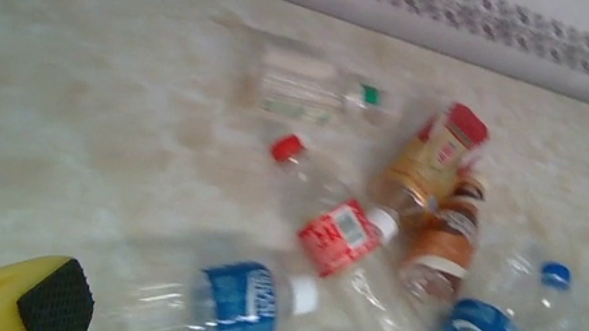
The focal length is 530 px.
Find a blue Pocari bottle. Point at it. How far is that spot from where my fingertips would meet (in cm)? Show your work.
Where the fingertips would meet: pixel (345, 286), depth ≈ 9.4 cm
Blue Pocari bottle: pixel (233, 307), depth ≈ 37.3 cm
Ahead = object depth - fingertip depth = 37.3 - 9.4 = 27.9 cm
Right of the fingertips ≈ -7.8 cm
Down from the fingertips ≈ 11.7 cm
Straight-line distance = √(ahead² + right² + down²) = √(27.9² + (-7.8)² + 11.7²) = 31.2 cm
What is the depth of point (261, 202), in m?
0.490
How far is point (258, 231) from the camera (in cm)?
47.5
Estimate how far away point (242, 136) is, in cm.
51.5
